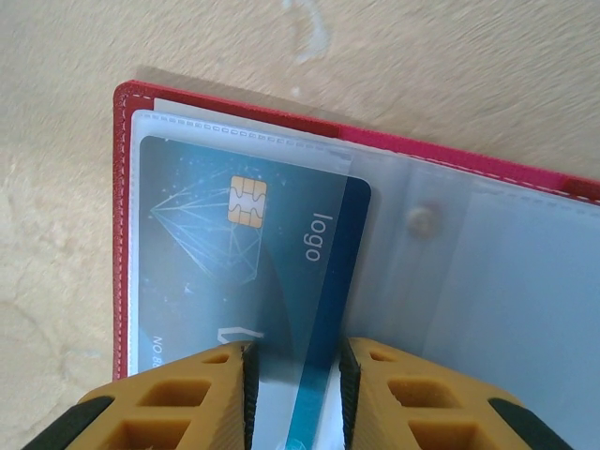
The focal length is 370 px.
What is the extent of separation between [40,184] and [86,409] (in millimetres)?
89

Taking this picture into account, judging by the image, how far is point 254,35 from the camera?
83 mm

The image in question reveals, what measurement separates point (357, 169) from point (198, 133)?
0.120 ft

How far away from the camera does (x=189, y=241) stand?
0.297 feet

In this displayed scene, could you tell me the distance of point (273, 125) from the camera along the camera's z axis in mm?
81

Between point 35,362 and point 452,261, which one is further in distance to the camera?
point 35,362

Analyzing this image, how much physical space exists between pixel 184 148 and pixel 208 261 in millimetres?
27

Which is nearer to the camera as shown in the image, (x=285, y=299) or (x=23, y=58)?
(x=285, y=299)

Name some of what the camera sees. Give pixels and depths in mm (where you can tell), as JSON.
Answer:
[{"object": "red leather-like card holder", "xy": [120, 235], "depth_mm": 100}, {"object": "clear pocket", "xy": [487, 281]}]

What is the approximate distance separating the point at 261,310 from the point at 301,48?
0.201 feet

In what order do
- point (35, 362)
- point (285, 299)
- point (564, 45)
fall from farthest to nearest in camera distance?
point (35, 362), point (285, 299), point (564, 45)

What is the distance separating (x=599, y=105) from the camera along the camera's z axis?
0.217 ft

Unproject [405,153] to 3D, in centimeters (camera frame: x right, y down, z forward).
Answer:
(2.2, -1.4, 7.4)

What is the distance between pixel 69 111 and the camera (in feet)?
0.352

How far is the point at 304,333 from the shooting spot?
0.292 feet

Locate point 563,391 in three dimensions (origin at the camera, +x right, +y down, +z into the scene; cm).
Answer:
(5.7, 3.6, 7.8)

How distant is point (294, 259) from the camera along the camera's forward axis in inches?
3.29

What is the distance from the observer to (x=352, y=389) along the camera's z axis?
0.079 metres
